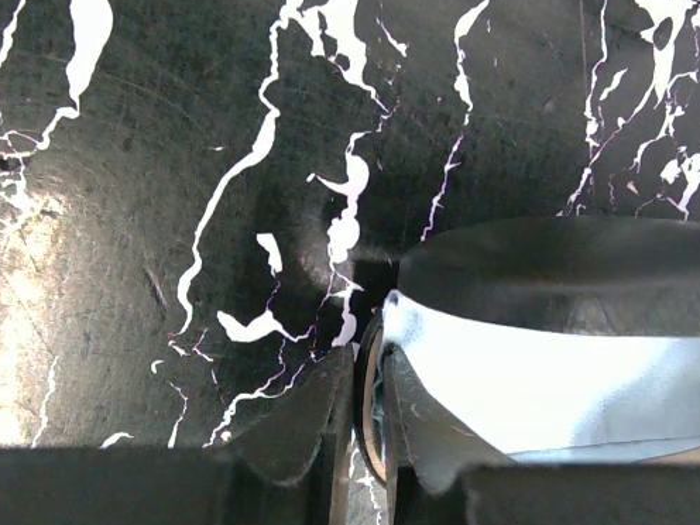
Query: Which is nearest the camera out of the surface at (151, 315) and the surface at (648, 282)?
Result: the surface at (648, 282)
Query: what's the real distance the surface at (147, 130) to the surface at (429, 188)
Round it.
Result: 7 cm
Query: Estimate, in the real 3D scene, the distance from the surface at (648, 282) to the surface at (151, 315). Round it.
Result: 11 cm
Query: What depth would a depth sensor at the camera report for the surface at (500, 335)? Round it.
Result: 15 cm
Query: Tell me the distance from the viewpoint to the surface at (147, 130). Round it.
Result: 13 cm
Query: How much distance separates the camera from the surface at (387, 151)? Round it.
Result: 15 cm
